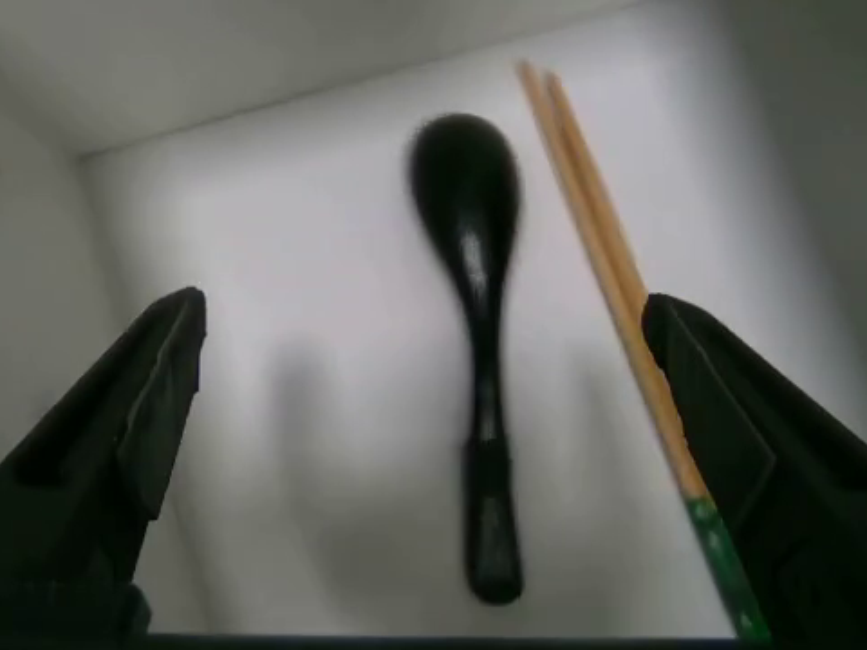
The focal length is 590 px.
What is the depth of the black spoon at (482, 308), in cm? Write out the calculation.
Real span ≈ 16.4 cm
Endpoints: (455, 114), (522, 588)
Span in the image = √((522 − 455)² + (588 − 114)²) = 479 px
Depth = focal length × real span / span in the image = 590 × 16.4 / 479 = 20.2 cm
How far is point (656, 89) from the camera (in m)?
0.23
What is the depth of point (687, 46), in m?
0.23
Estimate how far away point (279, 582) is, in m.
0.19
